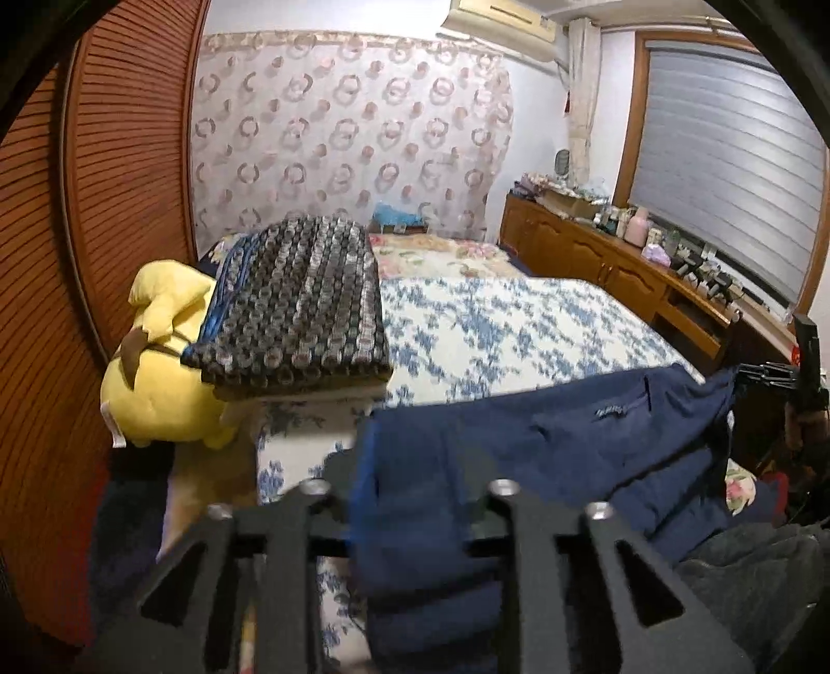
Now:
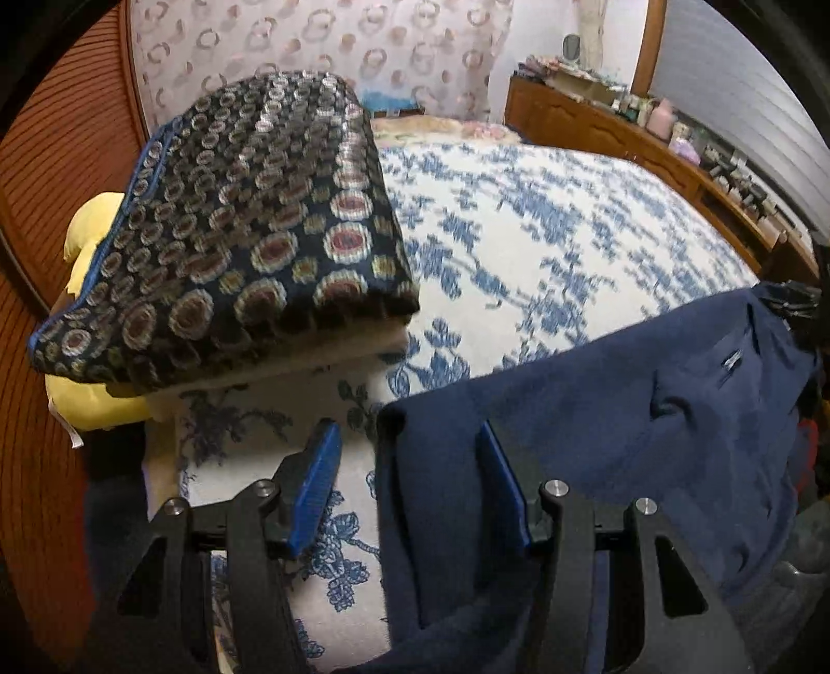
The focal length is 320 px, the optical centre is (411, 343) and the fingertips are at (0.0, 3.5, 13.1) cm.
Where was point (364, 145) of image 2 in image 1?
[374, 291]
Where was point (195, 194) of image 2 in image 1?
[279, 299]
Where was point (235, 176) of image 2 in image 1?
[303, 295]
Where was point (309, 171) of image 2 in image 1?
[347, 305]
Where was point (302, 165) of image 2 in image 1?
[342, 299]
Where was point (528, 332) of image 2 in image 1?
[452, 395]
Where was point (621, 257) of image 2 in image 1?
[532, 356]
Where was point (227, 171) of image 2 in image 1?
[299, 291]
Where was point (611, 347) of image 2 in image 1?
[498, 402]
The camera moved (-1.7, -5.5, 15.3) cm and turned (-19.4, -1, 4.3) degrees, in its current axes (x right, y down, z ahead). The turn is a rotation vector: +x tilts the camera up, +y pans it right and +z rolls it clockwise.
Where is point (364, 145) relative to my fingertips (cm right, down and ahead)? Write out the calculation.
Same point in image 1: (374, 291)
Lens distortion: too large to triangulate
Depth by eye: about 15.6 cm
Right of the camera: about -2.7 cm
Down from the camera: about -11.3 cm
Offset = (right, down, depth) - fingertips = (-2.7, -11.3, 15.6) - (0.0, 3.5, 13.1) = (-2.7, -14.8, 2.5) cm
Would closing now pinch that exact spot? no
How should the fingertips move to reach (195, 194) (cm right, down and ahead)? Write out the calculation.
Same point in image 1: (279, 299)
Lens distortion: too large to triangulate
Depth by eye: about 13.9 cm
Right of the camera: about -12.6 cm
Down from the camera: about -8.7 cm
Offset = (right, down, depth) - fingertips = (-12.6, -8.7, 13.9) - (0.0, 3.5, 13.1) = (-12.6, -12.2, 0.8) cm
Would closing now pinch that exact spot? no
